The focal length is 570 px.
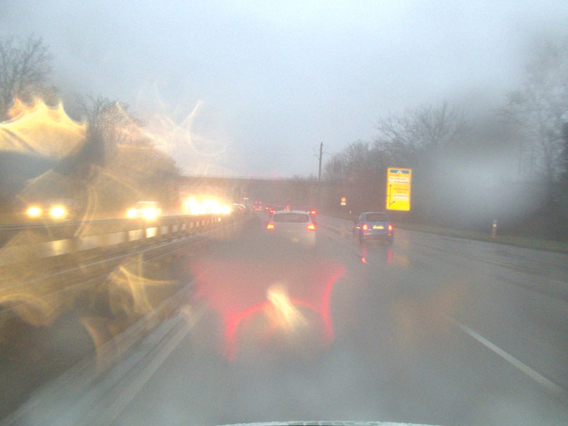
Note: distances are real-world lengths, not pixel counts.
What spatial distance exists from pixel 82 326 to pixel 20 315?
138 centimetres

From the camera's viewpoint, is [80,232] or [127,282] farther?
[127,282]

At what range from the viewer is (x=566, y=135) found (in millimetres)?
30609

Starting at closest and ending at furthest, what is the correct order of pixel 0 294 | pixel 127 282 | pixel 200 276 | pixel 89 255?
1. pixel 0 294
2. pixel 89 255
3. pixel 127 282
4. pixel 200 276

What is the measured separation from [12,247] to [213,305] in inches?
156

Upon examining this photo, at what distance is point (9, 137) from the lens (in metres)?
47.3

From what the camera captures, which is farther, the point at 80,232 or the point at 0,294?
the point at 80,232

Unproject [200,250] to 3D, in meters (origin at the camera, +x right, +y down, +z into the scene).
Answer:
(-2.74, 1.18, 18.94)

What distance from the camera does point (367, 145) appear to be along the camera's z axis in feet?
198

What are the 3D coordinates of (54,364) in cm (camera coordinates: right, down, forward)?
(-214, 135, 543)

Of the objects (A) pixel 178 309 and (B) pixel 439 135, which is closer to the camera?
(A) pixel 178 309

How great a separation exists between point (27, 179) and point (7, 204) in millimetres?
3699

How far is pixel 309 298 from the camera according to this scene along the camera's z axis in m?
17.7

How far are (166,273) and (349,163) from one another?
49.4 m

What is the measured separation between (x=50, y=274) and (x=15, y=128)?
46525 millimetres

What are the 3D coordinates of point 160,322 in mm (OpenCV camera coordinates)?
(-1648, 1398, 7714)

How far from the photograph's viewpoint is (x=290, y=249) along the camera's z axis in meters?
17.9

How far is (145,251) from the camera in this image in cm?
1208

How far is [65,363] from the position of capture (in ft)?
17.9

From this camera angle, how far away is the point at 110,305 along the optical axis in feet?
27.9

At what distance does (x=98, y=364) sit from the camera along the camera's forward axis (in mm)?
5535

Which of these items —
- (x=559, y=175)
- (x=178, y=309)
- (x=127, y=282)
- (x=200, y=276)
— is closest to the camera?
(x=178, y=309)

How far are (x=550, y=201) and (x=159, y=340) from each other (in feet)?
108
